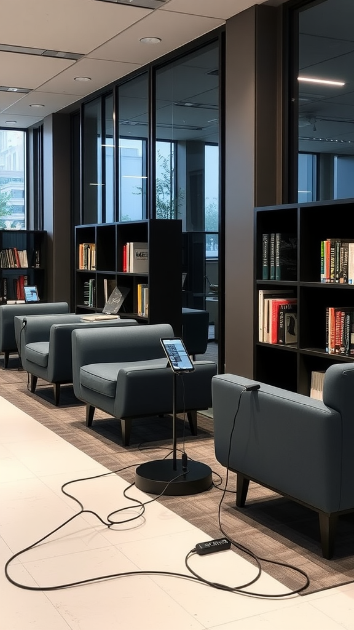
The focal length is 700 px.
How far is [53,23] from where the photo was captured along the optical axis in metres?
5.82

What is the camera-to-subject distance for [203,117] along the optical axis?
20.6ft

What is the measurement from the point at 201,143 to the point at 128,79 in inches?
75.5

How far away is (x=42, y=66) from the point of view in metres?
7.17

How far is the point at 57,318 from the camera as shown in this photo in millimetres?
6969

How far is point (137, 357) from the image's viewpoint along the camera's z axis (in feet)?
18.2

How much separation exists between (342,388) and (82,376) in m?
2.75

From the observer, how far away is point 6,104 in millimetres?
9039

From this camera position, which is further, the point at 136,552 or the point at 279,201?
the point at 279,201

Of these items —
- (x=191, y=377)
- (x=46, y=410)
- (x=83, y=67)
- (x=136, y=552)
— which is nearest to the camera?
(x=136, y=552)

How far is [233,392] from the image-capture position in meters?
3.38

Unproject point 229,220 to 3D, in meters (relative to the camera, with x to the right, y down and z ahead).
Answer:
(0.43, -0.77, 5.73)

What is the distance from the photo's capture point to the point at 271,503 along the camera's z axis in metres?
3.62

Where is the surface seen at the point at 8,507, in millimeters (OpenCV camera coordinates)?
(-858, 977, 3572)

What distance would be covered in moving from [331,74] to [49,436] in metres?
3.27

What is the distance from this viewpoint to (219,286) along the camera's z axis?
6117mm

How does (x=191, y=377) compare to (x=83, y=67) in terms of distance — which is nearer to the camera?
(x=191, y=377)

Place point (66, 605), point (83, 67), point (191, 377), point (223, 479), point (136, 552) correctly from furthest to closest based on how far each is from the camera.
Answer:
1. point (83, 67)
2. point (191, 377)
3. point (223, 479)
4. point (136, 552)
5. point (66, 605)

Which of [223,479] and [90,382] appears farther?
[90,382]

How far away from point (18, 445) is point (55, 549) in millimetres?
1791

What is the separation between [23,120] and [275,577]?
28.8 feet

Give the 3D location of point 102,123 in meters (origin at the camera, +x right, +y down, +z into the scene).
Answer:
(-0.90, -2.32, 8.55)

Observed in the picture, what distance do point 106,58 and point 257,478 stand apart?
5045 mm
